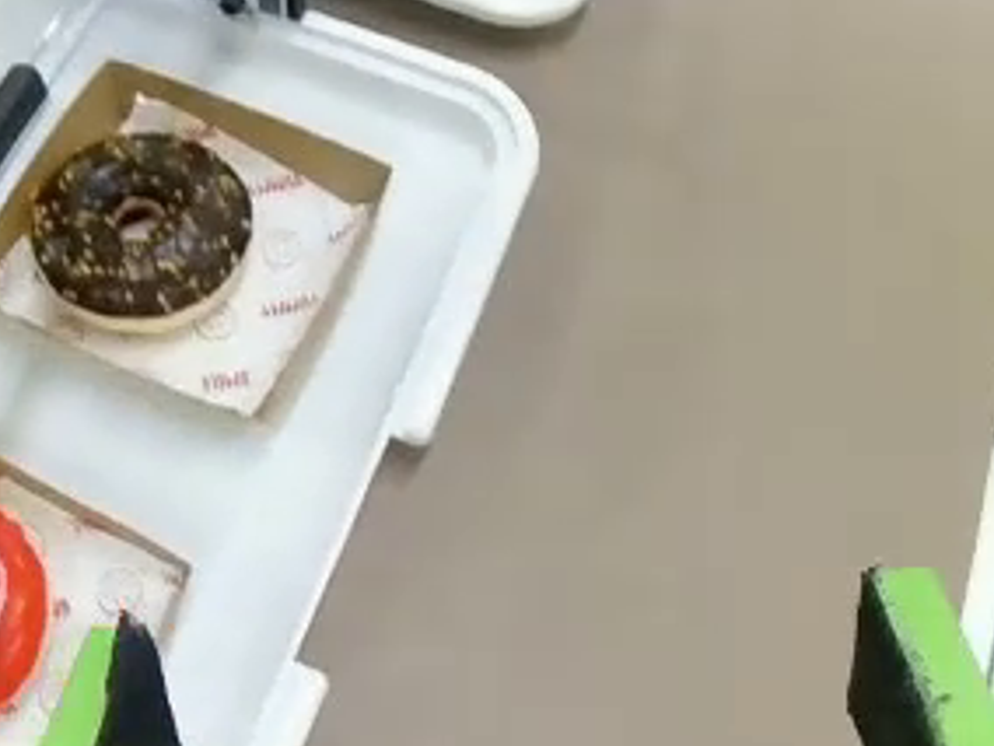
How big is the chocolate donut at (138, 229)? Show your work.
Physical span ≈ 9.2 cm
Edges: (29, 232), (250, 232)
Apparent span = 250 - 29 = 221 px
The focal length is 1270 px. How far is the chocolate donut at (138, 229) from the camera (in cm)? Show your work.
Distance = focal length * physical span / apparent span = 1270 * 9.2 / 221 = 52.9 cm
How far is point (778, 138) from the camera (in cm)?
60.9
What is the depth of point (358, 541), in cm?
49.6
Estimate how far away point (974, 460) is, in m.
0.53
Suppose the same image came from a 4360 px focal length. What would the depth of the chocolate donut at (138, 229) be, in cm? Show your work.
Distance = focal length * physical span / apparent span = 4360 * 9.2 / 221 = 181.5 cm
